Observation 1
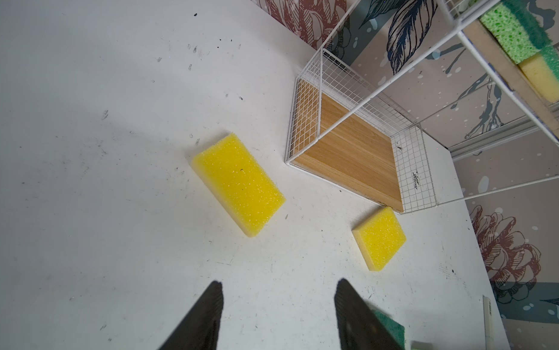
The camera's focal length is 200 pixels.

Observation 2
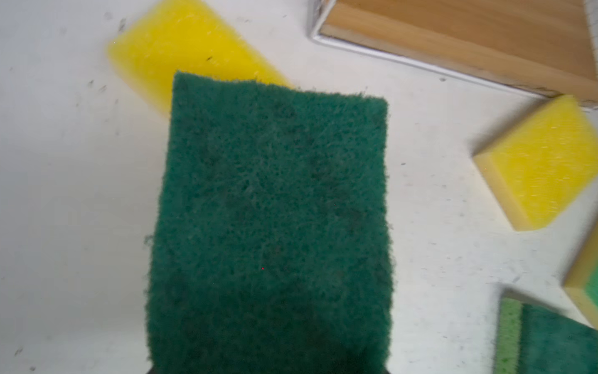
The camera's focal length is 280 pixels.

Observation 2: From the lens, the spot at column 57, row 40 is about 16.5 cm away.
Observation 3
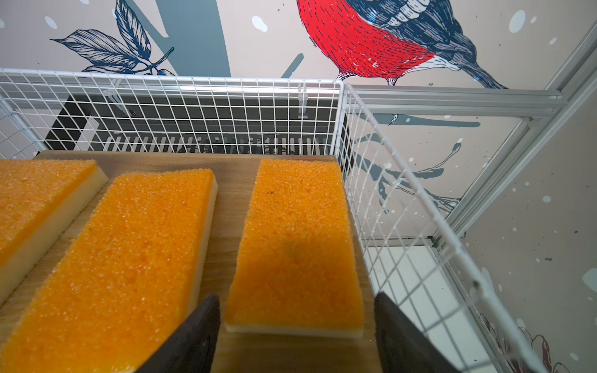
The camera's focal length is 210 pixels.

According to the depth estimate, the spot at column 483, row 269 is 53.3 cm from the camera.
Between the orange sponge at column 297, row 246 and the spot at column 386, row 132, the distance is 38.4 cm.
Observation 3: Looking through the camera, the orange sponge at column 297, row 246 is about 12.4 cm away.
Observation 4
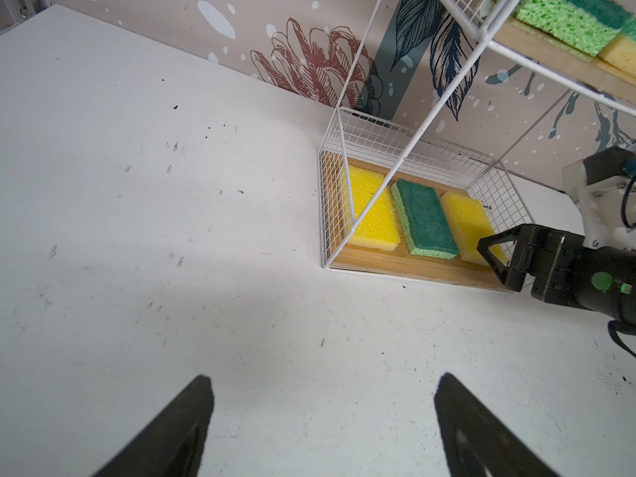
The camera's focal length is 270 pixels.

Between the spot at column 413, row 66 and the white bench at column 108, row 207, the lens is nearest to the white bench at column 108, row 207.
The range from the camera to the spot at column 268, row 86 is 48.2 cm.
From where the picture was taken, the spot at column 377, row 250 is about 34.0 cm away.
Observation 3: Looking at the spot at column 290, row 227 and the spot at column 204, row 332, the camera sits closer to the spot at column 204, row 332.
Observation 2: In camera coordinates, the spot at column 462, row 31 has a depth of 26.8 cm.
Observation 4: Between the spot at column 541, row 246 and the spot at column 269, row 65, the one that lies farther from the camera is the spot at column 269, row 65.
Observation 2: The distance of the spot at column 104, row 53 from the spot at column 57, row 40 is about 2.8 cm.
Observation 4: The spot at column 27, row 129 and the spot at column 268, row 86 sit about 32.9 cm from each other.
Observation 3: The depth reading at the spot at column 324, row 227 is 13.3 cm.
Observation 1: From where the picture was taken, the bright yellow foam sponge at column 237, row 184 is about 25.6 cm away.
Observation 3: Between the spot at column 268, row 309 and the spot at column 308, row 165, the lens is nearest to the spot at column 268, row 309.
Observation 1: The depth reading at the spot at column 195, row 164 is 24.2 cm.
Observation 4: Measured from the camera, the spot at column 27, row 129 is 28.6 cm away.
